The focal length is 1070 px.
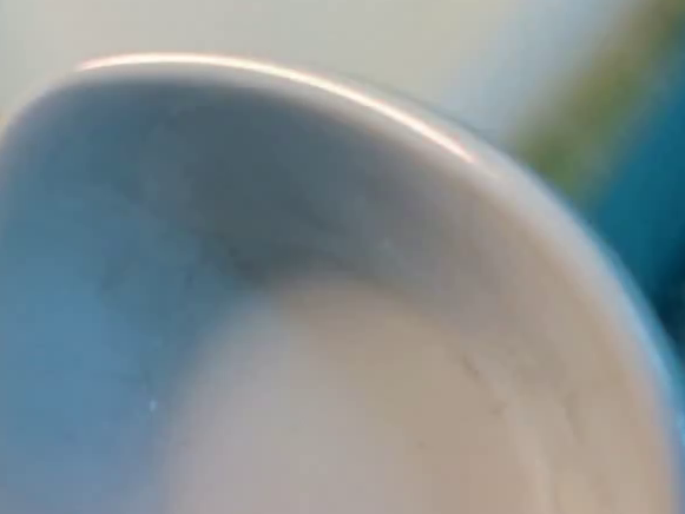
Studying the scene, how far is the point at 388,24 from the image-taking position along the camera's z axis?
461 millimetres

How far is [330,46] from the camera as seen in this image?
0.462 metres

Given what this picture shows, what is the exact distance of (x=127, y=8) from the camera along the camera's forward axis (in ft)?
1.592

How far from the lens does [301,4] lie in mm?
474
